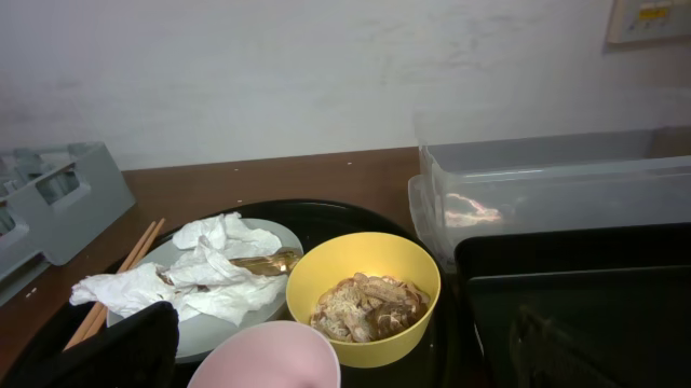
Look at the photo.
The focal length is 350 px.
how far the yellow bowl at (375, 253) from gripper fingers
9.2 inches.
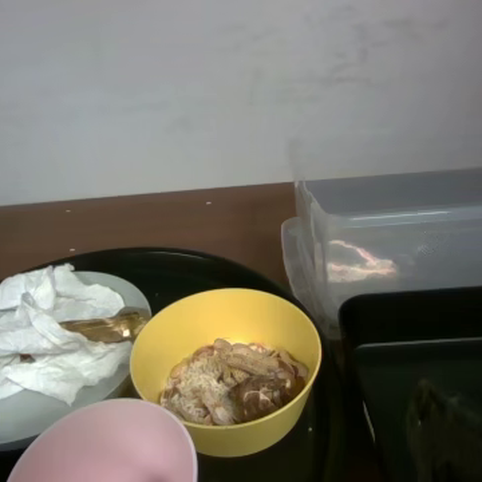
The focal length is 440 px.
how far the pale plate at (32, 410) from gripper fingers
10.3 inches.
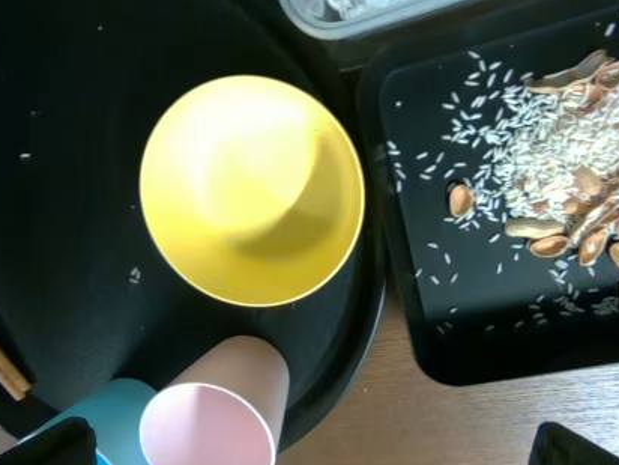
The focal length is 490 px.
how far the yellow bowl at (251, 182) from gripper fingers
8.7 inches.
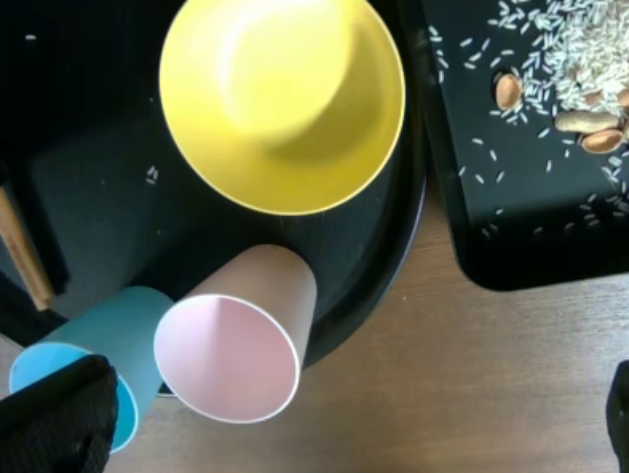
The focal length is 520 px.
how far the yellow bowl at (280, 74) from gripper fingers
8.7 inches.
